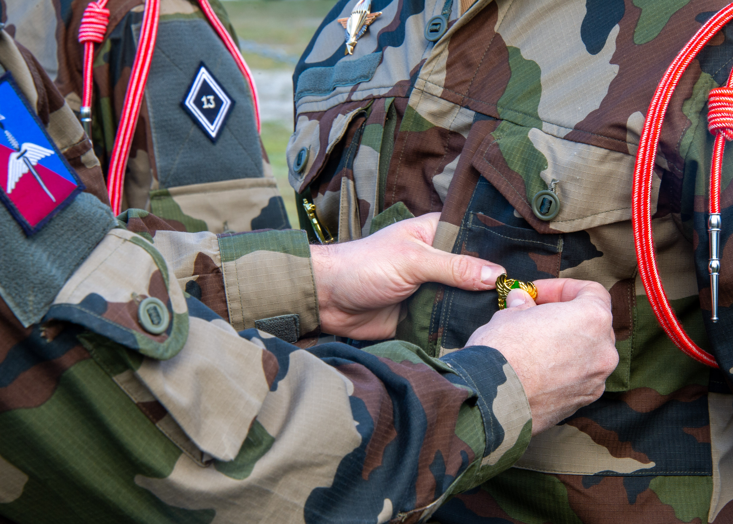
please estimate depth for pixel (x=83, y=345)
64.0 cm
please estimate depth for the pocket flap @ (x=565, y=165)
80.3 cm
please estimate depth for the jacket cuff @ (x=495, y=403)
75.4 cm
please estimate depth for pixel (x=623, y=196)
79.1 cm
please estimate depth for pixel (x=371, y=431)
69.4 cm
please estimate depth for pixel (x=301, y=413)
67.9 cm
